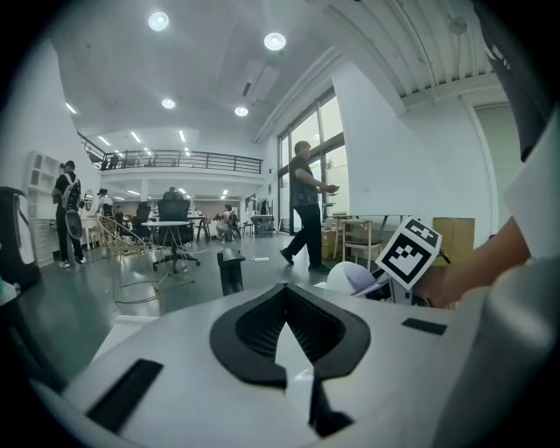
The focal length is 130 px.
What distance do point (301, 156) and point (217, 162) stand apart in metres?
4.980

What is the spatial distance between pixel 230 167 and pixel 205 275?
5.215 meters

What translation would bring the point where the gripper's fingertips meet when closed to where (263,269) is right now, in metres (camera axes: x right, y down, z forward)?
(-0.249, 0.612, 1.618)

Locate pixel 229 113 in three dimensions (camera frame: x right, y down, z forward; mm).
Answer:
(-2196, -4580, 4472)

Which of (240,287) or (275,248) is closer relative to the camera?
(240,287)

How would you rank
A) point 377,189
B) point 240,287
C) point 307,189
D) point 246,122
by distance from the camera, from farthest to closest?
point 246,122 > point 377,189 > point 307,189 > point 240,287

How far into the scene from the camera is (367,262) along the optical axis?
1.875 meters

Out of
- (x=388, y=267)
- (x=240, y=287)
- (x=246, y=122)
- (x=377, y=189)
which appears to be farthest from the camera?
(x=246, y=122)

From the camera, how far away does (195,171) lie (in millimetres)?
4637

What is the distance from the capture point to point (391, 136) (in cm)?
159.9

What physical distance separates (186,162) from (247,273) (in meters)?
5.759

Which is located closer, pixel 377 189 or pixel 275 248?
pixel 377 189

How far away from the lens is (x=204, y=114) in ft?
13.870

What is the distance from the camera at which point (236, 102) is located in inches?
156.40

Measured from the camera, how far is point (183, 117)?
3.945 meters

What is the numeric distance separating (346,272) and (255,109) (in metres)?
6.354

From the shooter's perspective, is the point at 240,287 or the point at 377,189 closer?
the point at 240,287

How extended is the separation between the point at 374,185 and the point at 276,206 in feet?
13.032

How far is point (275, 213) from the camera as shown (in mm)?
5527

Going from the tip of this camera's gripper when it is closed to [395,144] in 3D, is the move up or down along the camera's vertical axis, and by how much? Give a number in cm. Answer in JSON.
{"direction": "up", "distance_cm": 130.3}

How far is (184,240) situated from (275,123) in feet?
18.093

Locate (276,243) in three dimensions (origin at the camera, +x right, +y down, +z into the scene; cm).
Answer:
(-14.5, 59.9, 346.6)

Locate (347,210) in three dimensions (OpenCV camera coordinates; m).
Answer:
(1.546, -0.251, 2.892)

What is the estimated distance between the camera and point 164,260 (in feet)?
4.980

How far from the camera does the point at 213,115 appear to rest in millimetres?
4450

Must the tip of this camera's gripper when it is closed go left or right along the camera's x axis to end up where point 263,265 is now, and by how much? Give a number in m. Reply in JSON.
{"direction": "left", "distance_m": 0.272}

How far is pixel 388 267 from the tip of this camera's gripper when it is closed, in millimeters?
148
